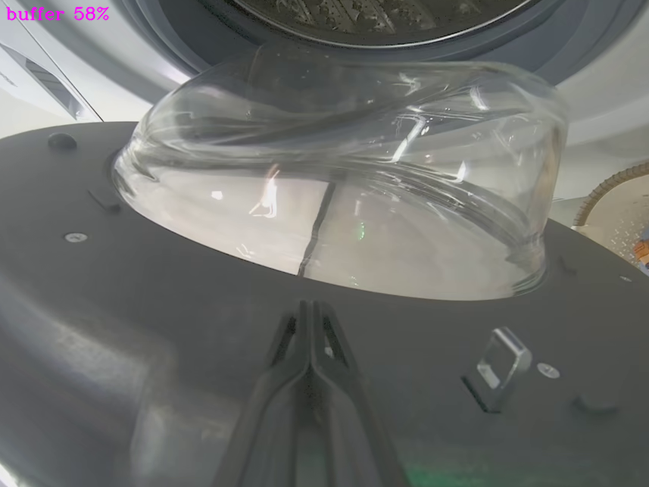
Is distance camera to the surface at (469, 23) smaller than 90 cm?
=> yes
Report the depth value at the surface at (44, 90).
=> around 29.9 cm
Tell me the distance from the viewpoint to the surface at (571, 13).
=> around 30.5 cm
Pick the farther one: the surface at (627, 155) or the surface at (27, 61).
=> the surface at (627, 155)
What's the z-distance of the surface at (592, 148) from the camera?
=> around 38.3 cm
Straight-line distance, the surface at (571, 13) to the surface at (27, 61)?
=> around 40.3 cm
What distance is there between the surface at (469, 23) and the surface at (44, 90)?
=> around 38.7 cm
